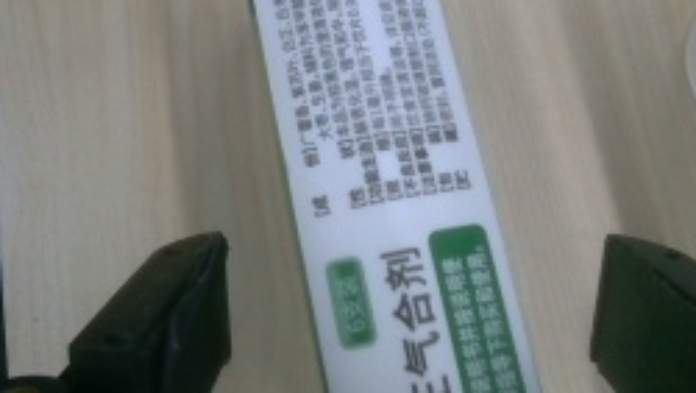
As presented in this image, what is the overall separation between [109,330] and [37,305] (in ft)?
0.365

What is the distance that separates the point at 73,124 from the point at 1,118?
20mm

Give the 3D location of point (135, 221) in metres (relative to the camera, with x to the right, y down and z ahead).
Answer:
(-0.060, 0.007, 0.172)

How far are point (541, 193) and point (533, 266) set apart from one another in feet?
0.072

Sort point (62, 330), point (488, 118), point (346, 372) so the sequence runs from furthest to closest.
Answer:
point (488, 118), point (62, 330), point (346, 372)

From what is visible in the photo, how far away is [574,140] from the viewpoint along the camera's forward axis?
18.4cm

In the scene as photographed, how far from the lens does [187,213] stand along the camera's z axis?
17.3 centimetres

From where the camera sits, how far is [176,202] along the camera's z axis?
17.4cm

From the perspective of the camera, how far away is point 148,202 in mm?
173

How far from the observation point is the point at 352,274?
0.256 feet

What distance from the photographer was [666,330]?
0.082 m

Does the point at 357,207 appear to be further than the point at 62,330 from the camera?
No

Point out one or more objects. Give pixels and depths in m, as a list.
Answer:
- box (413, 263): 0.078 m

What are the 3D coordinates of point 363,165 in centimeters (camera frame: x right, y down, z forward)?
(0.2, -0.4, 8.2)

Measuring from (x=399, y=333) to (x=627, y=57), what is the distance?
15.5 centimetres

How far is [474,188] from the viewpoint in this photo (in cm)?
8.2

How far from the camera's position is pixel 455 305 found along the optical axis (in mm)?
77

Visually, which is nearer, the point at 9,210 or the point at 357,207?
the point at 357,207
